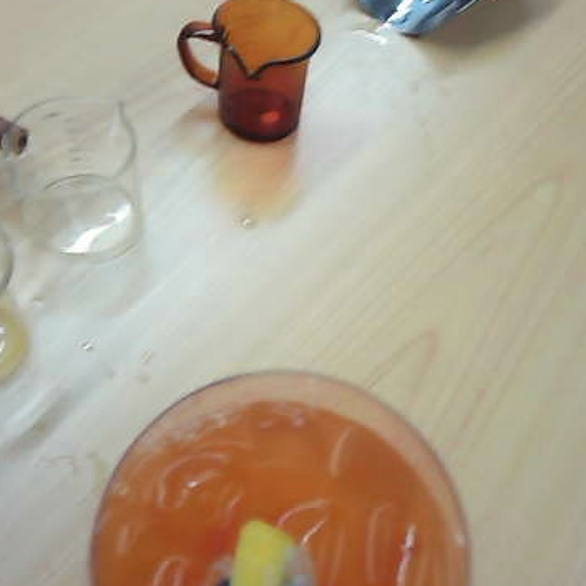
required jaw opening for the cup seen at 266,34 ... 66 mm
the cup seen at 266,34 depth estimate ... 420 mm
